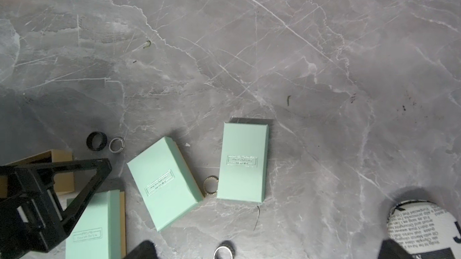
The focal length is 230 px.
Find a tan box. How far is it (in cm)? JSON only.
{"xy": [56, 154], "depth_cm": 27.6}
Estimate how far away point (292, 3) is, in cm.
29.7
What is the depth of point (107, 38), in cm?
32.5
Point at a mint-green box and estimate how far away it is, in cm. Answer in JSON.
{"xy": [243, 155], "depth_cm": 25.0}
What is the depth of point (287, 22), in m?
0.292
